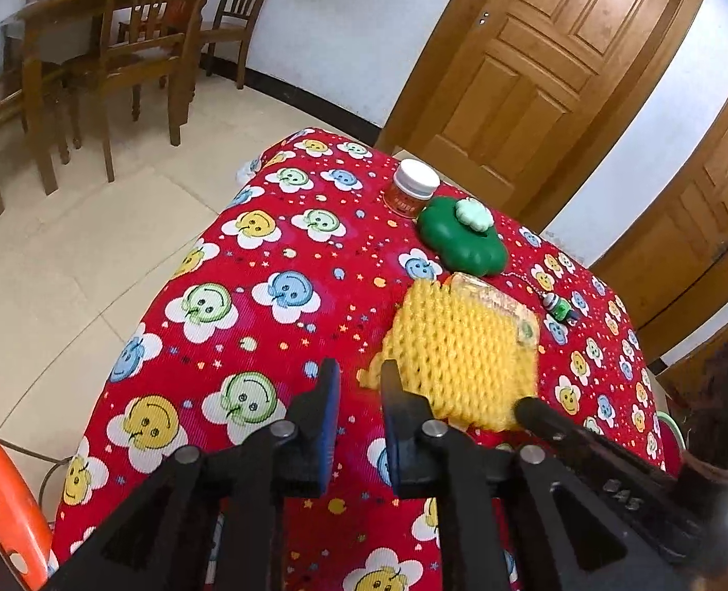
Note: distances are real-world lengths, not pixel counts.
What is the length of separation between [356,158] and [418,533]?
335 mm

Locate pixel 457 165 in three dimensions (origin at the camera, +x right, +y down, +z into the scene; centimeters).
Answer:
(52.5, -72.5, 161.6)

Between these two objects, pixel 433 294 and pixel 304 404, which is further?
pixel 433 294

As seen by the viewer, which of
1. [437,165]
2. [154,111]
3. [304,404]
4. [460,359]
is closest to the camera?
[304,404]

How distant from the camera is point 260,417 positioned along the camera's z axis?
5.54 inches

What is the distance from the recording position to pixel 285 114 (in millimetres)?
1498

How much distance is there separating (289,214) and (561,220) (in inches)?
61.33

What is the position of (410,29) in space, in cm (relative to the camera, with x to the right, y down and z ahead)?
(21.6, -122.4, 106.9)

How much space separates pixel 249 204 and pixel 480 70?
5.295 ft

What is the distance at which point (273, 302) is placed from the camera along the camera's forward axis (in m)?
0.18

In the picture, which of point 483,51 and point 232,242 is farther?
point 483,51

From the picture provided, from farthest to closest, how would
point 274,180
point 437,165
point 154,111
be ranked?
point 437,165, point 154,111, point 274,180

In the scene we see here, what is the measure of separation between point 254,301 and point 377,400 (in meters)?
0.09

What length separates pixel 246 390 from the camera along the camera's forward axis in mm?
146

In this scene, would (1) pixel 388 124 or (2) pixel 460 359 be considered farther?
(1) pixel 388 124

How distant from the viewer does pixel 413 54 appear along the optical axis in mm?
1152

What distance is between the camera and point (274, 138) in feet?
4.31

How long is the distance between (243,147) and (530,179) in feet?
4.75

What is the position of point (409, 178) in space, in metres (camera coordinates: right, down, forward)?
(0.039, -0.101, 0.257)

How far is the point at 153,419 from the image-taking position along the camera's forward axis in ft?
0.39

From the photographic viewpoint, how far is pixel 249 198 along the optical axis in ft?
0.74

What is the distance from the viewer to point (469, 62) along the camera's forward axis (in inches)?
48.03

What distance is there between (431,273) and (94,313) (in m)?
0.83
